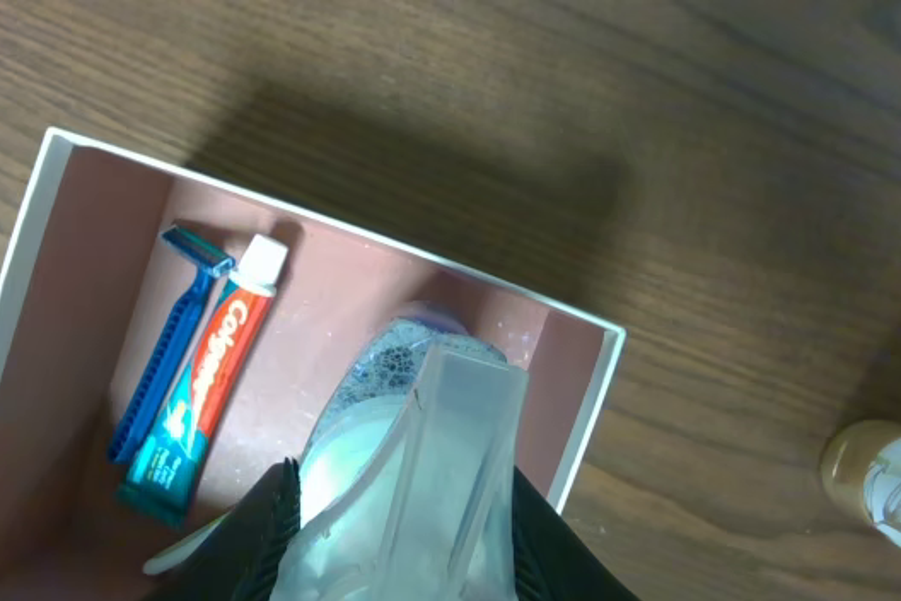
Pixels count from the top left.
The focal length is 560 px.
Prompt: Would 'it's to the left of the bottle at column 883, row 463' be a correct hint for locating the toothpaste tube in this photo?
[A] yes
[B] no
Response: [A]

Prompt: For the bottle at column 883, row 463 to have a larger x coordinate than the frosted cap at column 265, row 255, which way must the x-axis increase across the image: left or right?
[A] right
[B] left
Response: [A]

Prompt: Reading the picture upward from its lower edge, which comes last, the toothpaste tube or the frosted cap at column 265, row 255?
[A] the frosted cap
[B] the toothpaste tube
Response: [A]

